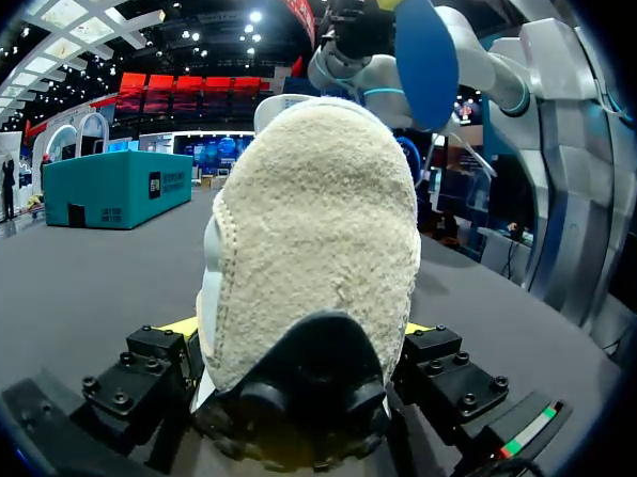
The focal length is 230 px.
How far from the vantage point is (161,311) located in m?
0.14

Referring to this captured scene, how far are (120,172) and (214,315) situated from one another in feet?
1.27

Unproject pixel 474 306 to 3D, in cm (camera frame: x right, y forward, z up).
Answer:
(16.6, 19.0, -7.2)

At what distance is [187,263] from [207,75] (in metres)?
7.29

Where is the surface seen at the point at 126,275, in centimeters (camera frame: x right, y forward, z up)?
(-19.3, 16.6, -3.9)

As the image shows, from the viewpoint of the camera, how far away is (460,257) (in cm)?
35.2

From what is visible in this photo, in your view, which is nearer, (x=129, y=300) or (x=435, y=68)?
(x=129, y=300)

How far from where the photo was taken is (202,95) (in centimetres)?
495.6

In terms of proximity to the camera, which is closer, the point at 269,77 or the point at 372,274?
the point at 372,274

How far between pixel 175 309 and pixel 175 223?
0.945ft

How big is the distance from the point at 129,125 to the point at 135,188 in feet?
24.97

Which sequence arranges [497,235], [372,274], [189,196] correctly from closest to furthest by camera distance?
1. [372,274]
2. [189,196]
3. [497,235]

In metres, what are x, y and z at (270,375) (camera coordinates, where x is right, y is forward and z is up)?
(-0.011, 0.049, -0.034)

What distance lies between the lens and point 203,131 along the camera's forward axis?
531.7cm

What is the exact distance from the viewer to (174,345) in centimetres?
6.0

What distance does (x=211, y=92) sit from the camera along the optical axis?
5.00 metres

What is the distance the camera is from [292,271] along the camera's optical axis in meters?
0.05

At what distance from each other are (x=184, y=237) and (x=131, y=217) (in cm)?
12.6

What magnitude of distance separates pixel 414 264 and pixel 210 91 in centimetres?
723.1

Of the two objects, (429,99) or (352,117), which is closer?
(352,117)

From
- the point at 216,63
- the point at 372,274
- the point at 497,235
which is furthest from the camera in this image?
the point at 216,63

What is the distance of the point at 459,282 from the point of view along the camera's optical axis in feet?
0.81

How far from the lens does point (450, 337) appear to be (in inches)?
2.78
